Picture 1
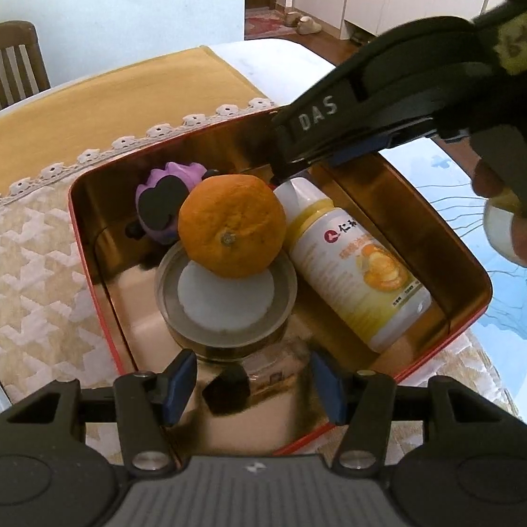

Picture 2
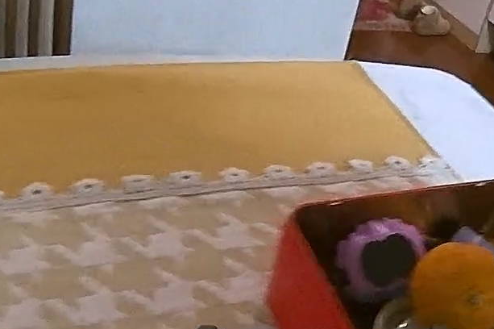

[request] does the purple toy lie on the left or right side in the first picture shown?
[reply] Left.
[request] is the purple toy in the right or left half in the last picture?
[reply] Right.
